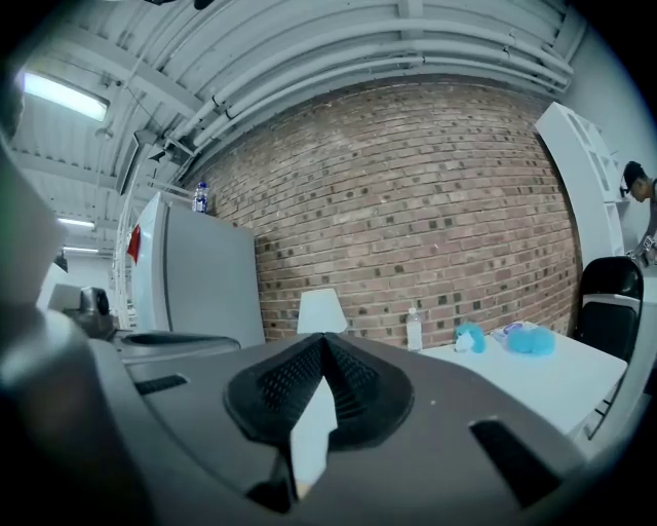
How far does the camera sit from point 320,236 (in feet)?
2.662

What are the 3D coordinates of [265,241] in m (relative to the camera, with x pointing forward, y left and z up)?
(0.928, 0.379, 0.095)

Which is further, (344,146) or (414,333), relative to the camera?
(344,146)

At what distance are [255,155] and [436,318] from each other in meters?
1.580

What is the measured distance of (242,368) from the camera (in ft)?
0.165

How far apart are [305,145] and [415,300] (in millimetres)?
1107

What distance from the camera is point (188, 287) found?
1.527ft

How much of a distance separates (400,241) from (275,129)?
1.227m

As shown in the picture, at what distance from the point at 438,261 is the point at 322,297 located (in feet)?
1.806

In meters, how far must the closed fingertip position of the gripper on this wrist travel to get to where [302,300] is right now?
0.553

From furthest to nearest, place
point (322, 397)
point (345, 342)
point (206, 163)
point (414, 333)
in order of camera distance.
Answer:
point (206, 163) > point (414, 333) > point (322, 397) > point (345, 342)

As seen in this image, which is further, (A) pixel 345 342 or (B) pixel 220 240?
(B) pixel 220 240

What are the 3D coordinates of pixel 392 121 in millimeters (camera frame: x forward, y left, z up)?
(706, -399, 810)

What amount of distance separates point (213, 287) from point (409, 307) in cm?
88.2

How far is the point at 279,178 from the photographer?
3.030ft

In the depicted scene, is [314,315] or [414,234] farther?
[414,234]

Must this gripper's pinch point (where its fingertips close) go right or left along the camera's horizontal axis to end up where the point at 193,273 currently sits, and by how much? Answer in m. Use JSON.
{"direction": "left", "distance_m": 0.511}

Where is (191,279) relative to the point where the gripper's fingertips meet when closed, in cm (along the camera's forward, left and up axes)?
(37.7, 51.2, -3.6)

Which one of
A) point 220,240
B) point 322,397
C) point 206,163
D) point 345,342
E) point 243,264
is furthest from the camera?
point 206,163

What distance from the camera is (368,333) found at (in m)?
0.702

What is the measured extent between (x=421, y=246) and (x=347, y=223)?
0.374 m

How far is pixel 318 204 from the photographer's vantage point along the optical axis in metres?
0.825

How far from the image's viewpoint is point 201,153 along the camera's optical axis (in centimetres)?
131.6

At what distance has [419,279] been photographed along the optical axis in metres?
0.645

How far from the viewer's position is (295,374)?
0.067 m

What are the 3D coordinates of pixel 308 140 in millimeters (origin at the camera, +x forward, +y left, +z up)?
(876, 115, 771)

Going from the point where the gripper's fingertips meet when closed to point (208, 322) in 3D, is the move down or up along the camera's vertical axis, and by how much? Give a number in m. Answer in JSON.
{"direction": "down", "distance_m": 0.214}
